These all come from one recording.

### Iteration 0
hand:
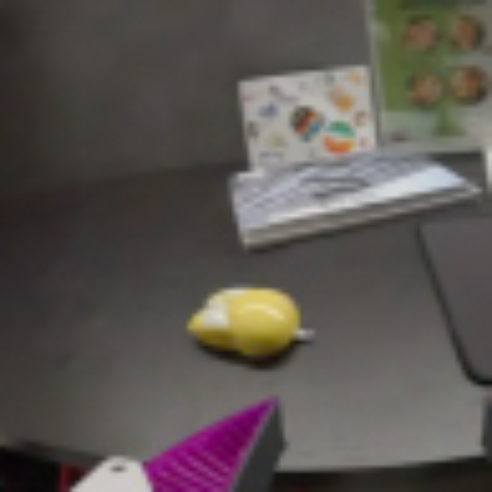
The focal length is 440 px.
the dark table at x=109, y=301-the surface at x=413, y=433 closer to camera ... the surface at x=413, y=433

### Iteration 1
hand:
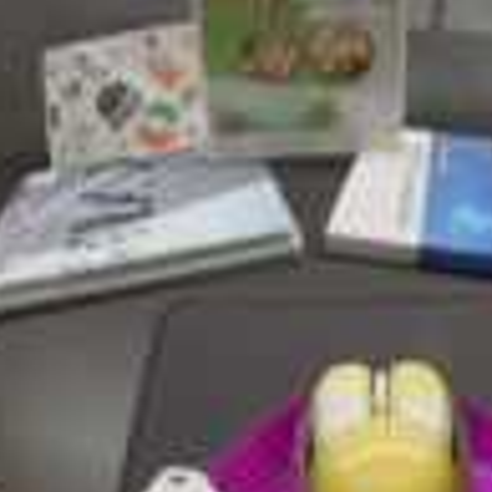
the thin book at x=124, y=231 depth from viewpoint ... 383 millimeters
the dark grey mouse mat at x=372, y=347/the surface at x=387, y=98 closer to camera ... the dark grey mouse mat at x=372, y=347
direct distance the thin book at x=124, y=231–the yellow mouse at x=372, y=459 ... 314 millimeters
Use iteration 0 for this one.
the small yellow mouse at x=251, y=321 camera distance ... 337 millimeters
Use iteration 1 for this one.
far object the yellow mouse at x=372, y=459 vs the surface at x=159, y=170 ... the surface at x=159, y=170
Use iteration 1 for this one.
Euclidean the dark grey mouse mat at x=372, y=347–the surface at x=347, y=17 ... 310 millimeters
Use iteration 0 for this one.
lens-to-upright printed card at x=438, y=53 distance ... 580 millimeters
